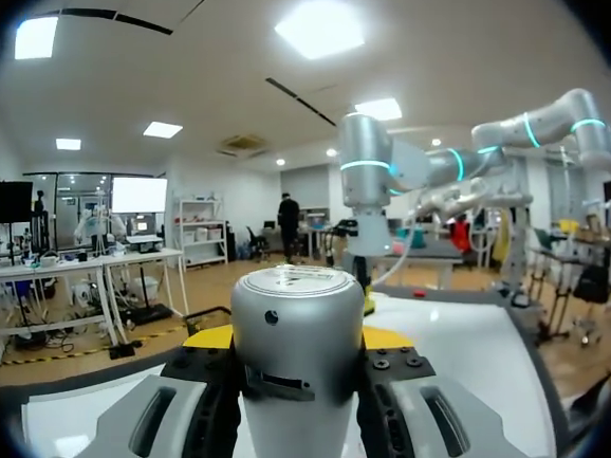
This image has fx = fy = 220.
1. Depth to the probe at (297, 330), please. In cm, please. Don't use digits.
seven centimetres
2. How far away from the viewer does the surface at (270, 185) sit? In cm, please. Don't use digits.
six hundred thirty-three centimetres
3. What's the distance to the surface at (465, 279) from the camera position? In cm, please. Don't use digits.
two hundred ninety-three centimetres
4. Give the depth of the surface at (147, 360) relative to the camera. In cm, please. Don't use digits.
twenty-eight centimetres
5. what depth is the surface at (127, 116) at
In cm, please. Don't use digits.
two hundred twenty-four centimetres
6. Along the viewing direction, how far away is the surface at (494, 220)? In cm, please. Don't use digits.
three hundred sixty-five centimetres
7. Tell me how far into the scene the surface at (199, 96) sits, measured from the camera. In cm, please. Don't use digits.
two hundred thirty-one centimetres
